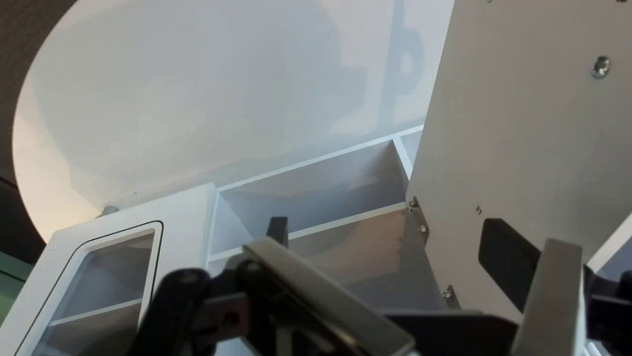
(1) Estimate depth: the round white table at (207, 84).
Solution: It's 46.8 centimetres away.
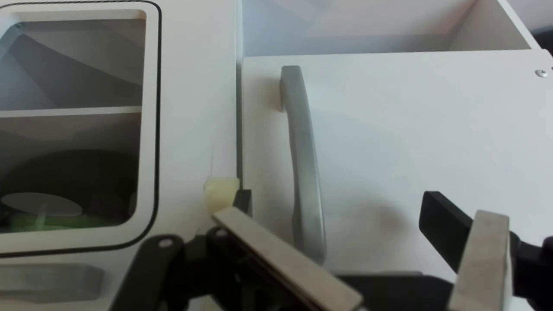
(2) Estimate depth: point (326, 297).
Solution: It's 7.3 centimetres away.
